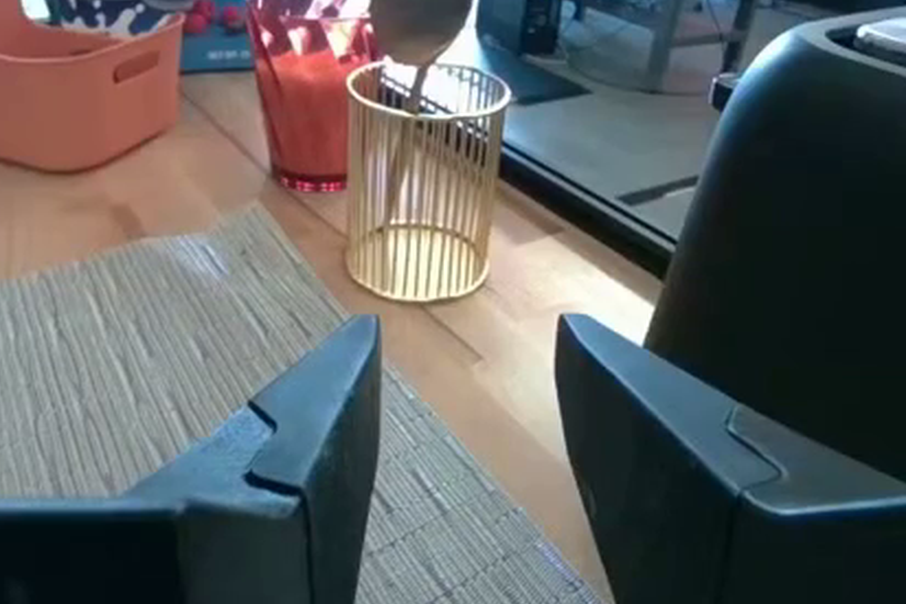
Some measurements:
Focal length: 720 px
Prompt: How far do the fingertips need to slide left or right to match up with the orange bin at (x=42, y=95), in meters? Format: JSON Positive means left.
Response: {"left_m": 0.240}

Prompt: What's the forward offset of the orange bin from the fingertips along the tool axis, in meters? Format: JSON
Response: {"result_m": 0.339}

